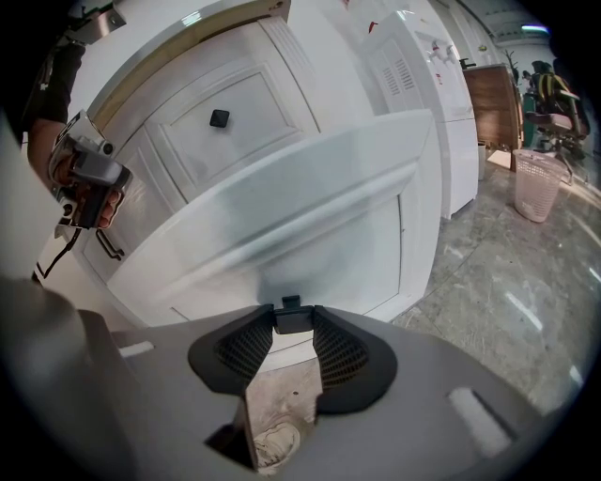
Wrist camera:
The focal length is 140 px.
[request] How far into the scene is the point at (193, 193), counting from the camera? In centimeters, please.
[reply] It's roughly 24 centimeters from the lens.
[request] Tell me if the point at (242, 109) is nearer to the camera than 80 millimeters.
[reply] no
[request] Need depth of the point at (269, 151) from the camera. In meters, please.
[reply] I'd estimate 0.24 meters.
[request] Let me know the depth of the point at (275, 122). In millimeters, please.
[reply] 220 millimeters.
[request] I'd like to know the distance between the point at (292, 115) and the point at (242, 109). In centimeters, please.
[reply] Straight line: 9 centimeters.
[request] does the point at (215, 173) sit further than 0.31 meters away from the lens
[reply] no
